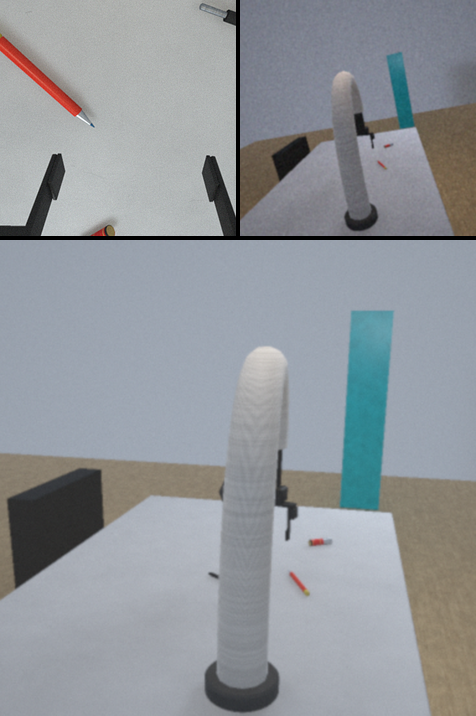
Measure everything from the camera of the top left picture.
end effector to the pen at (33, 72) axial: 0.065m
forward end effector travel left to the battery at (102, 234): 0.052m
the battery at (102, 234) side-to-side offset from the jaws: Left 0.037m
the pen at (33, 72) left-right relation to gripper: Left
